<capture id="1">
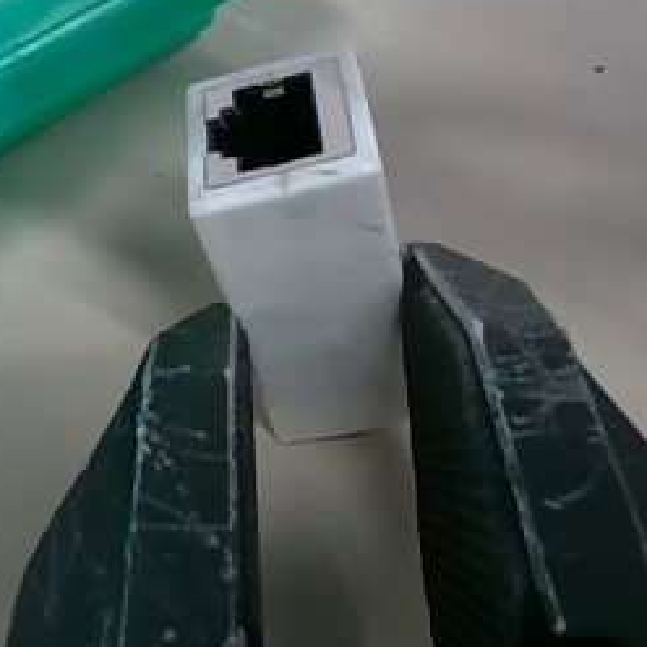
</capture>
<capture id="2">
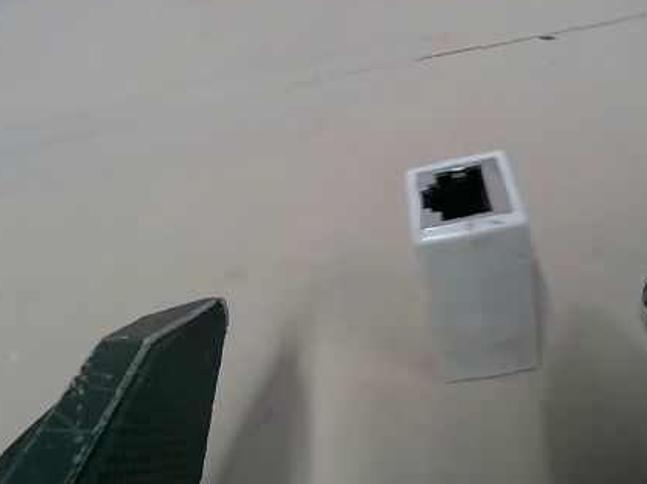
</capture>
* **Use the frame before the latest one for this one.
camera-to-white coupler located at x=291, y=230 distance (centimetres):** 9
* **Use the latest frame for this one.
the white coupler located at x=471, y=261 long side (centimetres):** 4
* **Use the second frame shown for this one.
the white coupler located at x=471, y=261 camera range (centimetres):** 9
